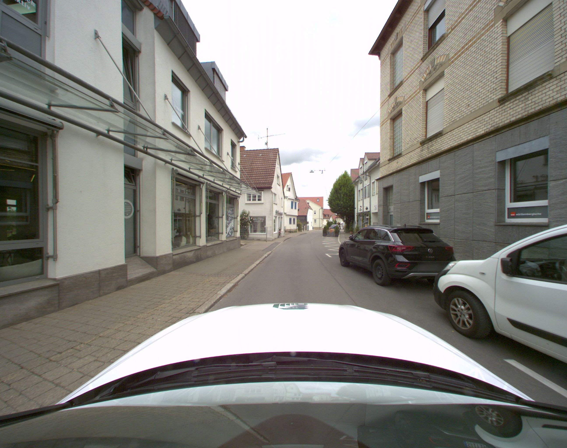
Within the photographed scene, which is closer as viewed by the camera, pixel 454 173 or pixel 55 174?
pixel 55 174

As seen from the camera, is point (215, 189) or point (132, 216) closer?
point (132, 216)

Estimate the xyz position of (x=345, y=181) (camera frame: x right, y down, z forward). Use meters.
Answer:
(9.48, -6.67, 34.97)

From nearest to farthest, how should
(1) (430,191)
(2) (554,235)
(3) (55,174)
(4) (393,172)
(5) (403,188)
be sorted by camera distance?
(2) (554,235) < (3) (55,174) < (1) (430,191) < (5) (403,188) < (4) (393,172)

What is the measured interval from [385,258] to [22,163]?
6984mm

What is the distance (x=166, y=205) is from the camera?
20.9ft

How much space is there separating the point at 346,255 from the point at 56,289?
735cm

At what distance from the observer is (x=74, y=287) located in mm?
3778

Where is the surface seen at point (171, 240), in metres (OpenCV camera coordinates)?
(-3.59, 0.54, 6.57)

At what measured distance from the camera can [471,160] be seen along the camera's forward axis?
21.1 feet

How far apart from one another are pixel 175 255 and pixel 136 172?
104 inches

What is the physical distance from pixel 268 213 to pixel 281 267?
1270cm

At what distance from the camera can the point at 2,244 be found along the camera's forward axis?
3.10 metres

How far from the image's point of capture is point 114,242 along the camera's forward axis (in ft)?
15.1

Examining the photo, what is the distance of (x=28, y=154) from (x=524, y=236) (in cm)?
711

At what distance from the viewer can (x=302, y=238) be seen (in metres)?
22.5

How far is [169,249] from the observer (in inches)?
255

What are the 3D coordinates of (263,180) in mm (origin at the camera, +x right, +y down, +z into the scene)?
(-2308, -4061, 20729)

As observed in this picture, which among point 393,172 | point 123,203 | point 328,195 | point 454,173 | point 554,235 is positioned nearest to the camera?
point 554,235

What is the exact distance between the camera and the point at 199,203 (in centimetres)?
849

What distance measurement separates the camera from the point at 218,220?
35.7 ft

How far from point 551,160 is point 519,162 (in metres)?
2.46

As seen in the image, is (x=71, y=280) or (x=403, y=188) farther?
(x=403, y=188)
